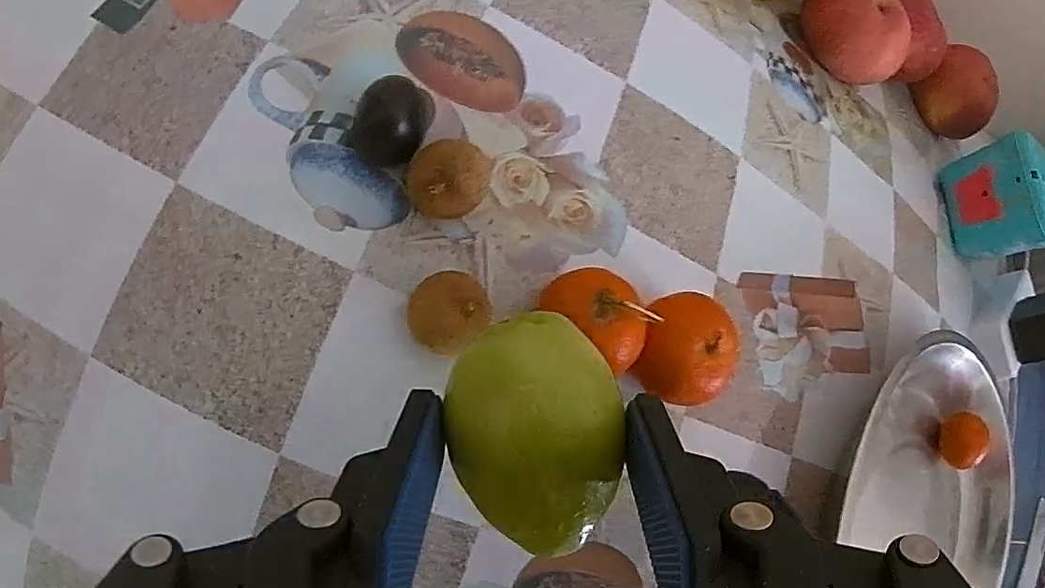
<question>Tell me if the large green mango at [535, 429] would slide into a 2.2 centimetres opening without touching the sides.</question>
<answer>No.</answer>
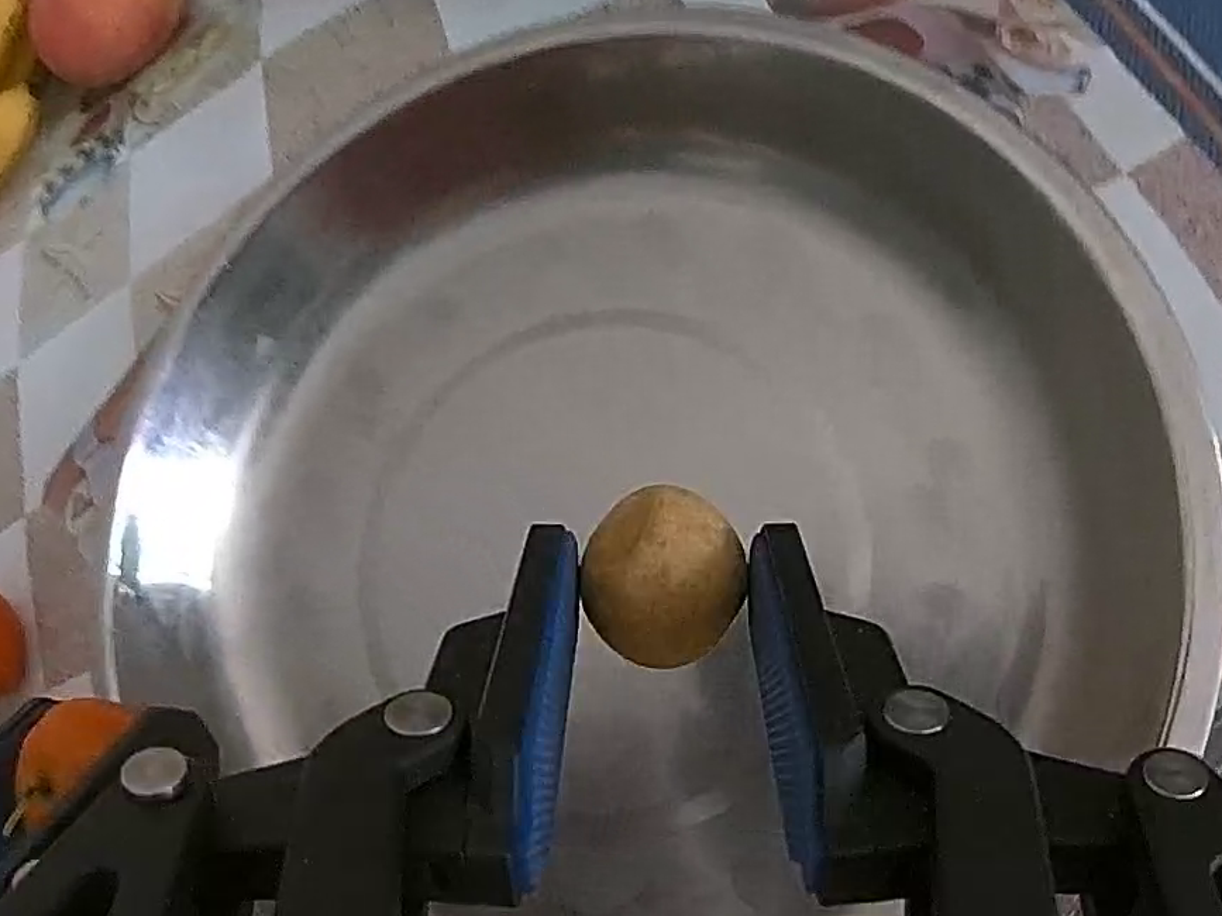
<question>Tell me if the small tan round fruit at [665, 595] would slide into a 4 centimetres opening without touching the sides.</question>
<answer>Yes.</answer>
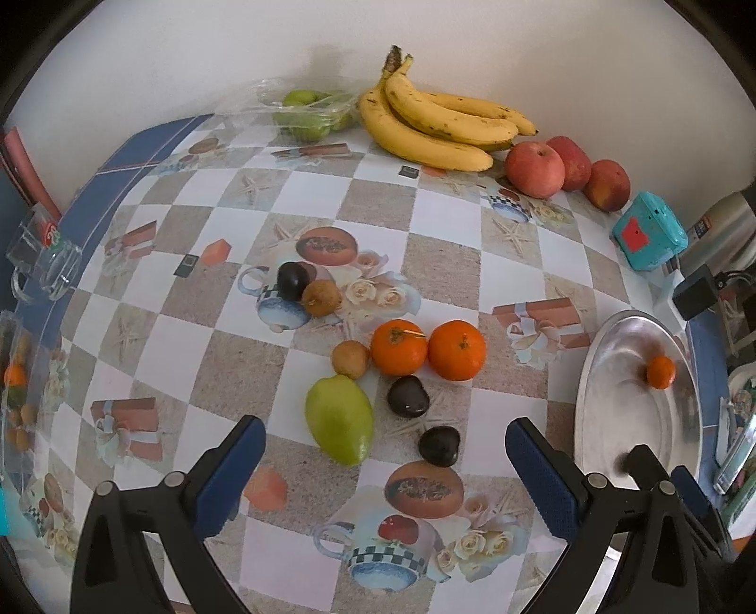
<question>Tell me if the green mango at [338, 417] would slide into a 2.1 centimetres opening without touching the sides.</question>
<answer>No.</answer>
